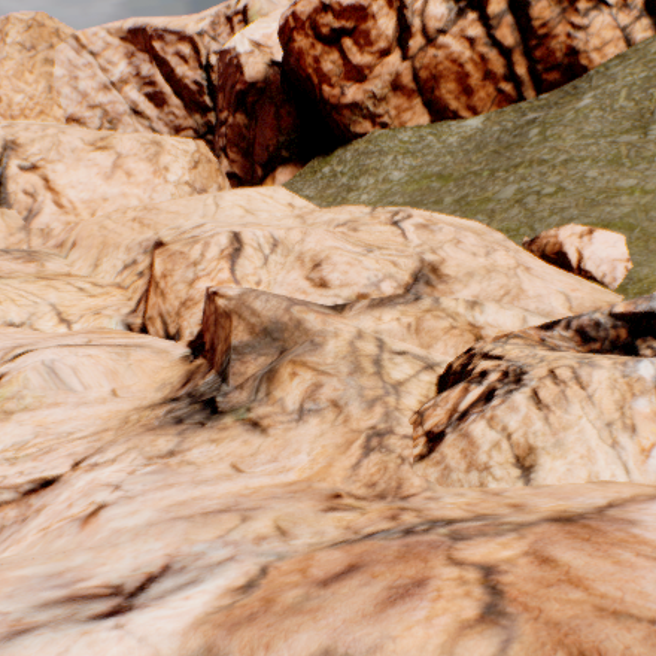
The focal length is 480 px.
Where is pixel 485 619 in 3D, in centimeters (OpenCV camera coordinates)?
(73, 135, 207)

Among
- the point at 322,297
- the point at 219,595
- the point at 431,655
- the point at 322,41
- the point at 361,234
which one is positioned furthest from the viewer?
the point at 322,41

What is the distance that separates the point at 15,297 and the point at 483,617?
58.3 feet

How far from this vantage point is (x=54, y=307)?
1624 centimetres

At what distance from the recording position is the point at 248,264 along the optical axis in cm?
1470

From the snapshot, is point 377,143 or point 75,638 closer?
point 75,638

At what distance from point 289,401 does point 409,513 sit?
4359 millimetres

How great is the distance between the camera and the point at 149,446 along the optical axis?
8.18m

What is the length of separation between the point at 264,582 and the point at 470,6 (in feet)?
127

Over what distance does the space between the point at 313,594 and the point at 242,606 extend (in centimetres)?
50

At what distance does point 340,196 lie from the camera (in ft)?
104

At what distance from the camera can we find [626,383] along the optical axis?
17.9 ft

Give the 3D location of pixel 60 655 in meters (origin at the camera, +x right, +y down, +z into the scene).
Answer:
(-1.55, 1.90, 2.69)

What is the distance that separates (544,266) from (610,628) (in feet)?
49.3

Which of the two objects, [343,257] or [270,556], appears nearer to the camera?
[270,556]

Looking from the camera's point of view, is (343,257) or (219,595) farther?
(343,257)

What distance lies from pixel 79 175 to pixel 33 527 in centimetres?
2830

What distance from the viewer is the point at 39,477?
7.63 metres

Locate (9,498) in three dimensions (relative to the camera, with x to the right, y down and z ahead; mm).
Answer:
(-4803, 2612, 7277)

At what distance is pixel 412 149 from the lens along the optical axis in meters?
33.4

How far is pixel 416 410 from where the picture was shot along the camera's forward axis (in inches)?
302

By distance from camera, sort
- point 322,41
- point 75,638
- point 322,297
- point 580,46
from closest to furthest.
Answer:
point 75,638, point 322,297, point 580,46, point 322,41

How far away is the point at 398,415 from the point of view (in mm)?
7322
